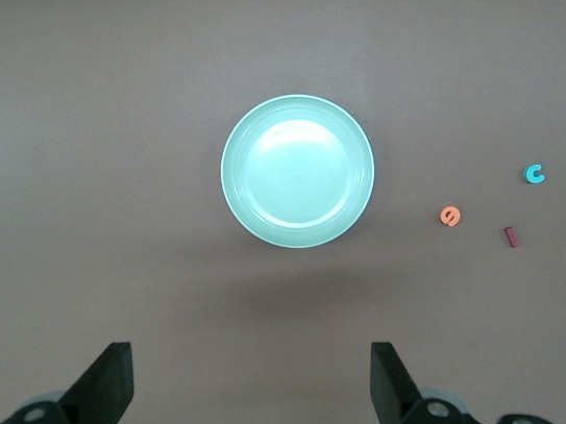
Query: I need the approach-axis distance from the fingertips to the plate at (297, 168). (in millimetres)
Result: 383 millimeters
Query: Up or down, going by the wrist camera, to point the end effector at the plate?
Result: up
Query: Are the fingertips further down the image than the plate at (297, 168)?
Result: yes
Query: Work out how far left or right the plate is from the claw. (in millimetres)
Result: right by 35 millimeters
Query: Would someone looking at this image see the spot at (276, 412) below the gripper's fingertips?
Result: yes
